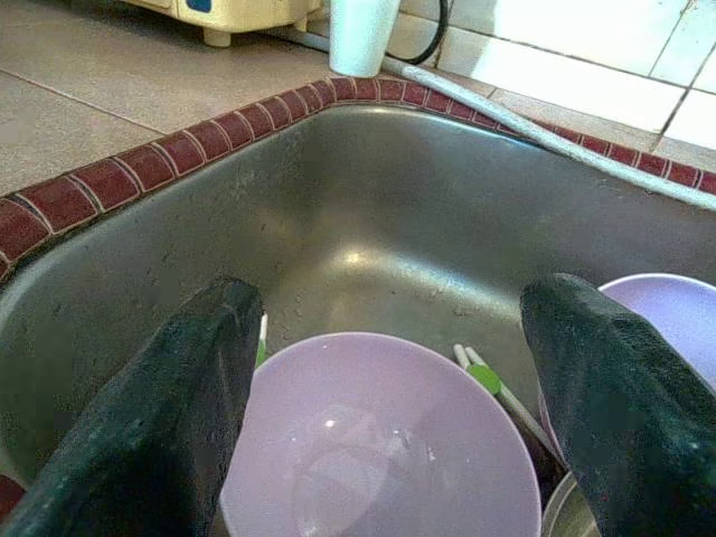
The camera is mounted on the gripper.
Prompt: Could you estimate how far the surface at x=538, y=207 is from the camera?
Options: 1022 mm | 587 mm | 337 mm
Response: 337 mm

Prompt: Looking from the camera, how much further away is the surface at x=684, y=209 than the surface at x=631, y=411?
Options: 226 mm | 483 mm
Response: 226 mm

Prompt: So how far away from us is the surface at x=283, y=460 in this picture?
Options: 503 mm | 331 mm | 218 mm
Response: 218 mm

